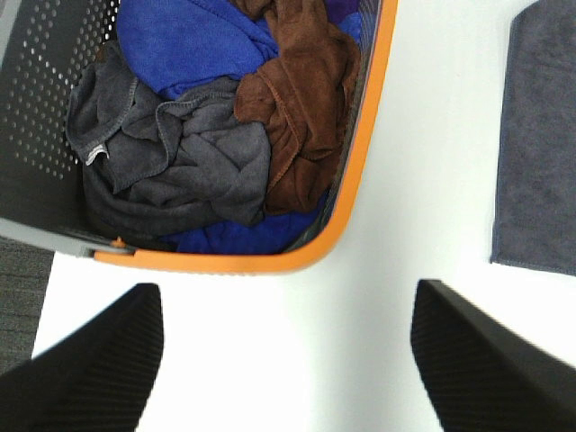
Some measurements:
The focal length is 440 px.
> Is the blue cloth located at x=227, y=238 left or right of the gripper, and by how much?
1. 0.05 meters to the left 2. 0.05 meters to the right
1. 0.05 meters to the left
> For alignment with the brown cloth located at x=299, y=94, is a left correction of the hand required?
1. Yes 2. No
2. No
> Is the gripper currently to the right of the dark grey towel located at x=535, y=225, so that it must move left?
1. Yes 2. No
2. No
> gripper cam: up or down to line up with the brown cloth located at x=299, y=94?
1. down 2. up
2. up
> how far till the fingertips are even with the brown cloth located at x=299, y=94
1. 0.44 meters 2. 0.29 meters
2. 0.29 meters
> In gripper-forward terms, how far away is the dark grey towel located at x=535, y=225 from the tips?
1. 0.54 meters 2. 0.16 meters 3. 0.08 meters 4. 0.29 meters
4. 0.29 meters
